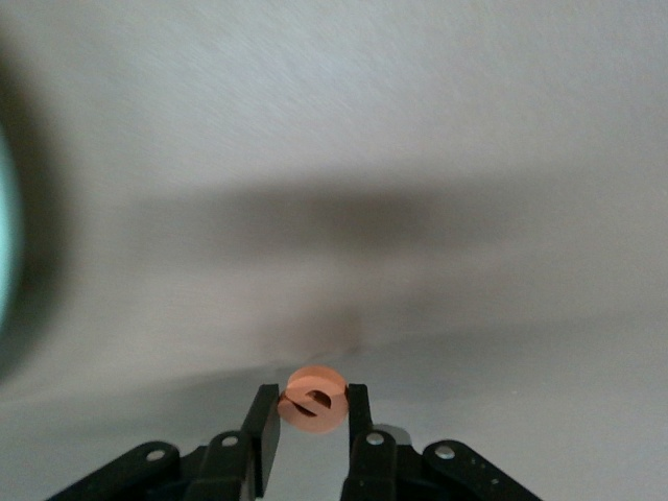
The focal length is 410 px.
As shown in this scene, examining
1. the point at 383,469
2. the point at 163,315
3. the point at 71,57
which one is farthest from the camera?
the point at 163,315

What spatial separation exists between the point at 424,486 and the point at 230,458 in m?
0.052

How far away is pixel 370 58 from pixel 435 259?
0.076 m

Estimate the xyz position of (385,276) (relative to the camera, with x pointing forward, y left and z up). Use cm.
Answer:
(15.9, -1.9, -0.8)

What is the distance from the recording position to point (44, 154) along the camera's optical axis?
5.57 inches

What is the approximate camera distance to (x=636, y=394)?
17.7cm

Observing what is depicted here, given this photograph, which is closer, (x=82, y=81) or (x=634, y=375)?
(x=82, y=81)

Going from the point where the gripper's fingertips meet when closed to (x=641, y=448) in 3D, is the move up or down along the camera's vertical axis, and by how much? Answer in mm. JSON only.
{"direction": "down", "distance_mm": 27}

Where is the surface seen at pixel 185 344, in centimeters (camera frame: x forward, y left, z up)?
(16.5, 6.2, -3.7)

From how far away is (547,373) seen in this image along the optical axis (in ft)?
0.568

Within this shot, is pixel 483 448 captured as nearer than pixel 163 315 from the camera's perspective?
No

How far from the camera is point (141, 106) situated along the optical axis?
0.139 metres

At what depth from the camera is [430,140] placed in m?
0.145

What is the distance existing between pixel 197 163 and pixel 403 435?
13.8cm

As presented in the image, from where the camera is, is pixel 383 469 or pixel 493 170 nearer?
pixel 383 469

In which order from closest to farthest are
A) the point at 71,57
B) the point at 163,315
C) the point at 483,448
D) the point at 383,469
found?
the point at 383,469, the point at 71,57, the point at 163,315, the point at 483,448

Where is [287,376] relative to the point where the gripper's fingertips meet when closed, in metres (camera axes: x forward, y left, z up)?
(0.006, 0.011, 0.011)

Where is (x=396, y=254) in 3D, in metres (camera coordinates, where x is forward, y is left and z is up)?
(0.157, -0.023, 0.000)

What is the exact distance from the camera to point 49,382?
16.8cm

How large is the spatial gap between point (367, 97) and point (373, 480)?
117 mm

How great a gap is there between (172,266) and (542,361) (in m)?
0.157

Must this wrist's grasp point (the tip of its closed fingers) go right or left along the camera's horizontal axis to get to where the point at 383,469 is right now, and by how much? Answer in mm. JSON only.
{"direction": "right", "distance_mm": 22}

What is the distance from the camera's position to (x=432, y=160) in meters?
0.147

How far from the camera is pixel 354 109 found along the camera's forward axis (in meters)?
0.141

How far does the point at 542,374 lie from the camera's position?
17.3cm

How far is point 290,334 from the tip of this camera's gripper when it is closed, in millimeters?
31

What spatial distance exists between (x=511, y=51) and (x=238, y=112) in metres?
0.096
